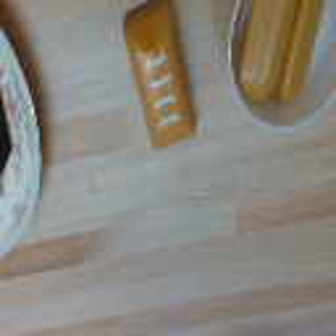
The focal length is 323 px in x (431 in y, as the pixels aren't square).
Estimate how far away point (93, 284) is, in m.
0.429
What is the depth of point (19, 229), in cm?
37.9
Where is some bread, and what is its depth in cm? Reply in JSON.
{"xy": [161, 72], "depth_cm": 30.9}
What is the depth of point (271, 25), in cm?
28.8
